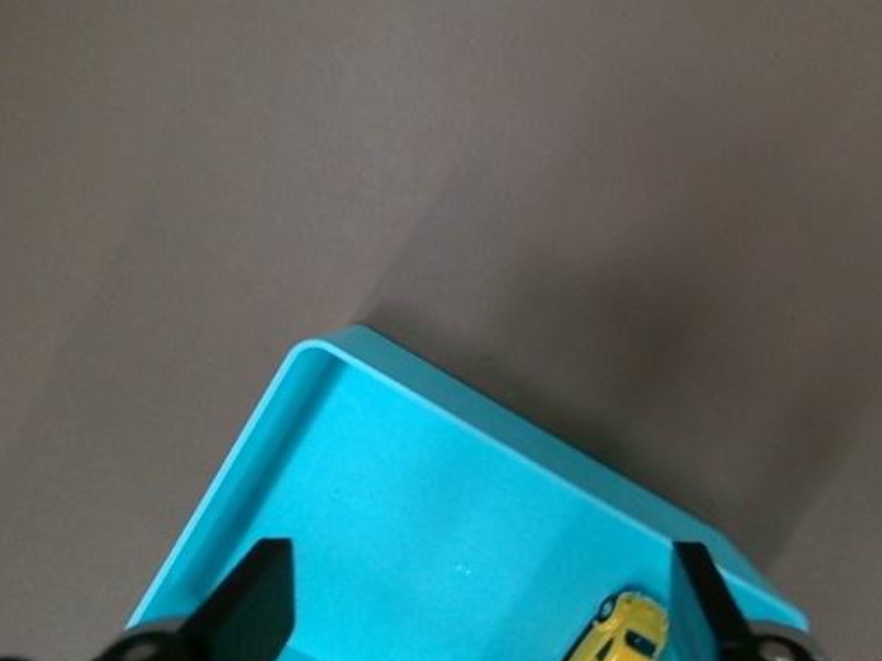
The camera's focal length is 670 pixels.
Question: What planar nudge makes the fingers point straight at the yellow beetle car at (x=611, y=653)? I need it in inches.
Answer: right: 2.6 inches, then down: 7.4 inches

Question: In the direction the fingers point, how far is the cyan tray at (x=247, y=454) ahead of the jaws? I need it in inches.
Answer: 8.4 inches

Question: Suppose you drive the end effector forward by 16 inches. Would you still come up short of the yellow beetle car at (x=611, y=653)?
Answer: no

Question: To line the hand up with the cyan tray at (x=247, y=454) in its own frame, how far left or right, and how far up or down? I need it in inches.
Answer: left: 5.9 inches, then down: 1.7 inches

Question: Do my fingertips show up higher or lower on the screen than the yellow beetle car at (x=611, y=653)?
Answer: higher

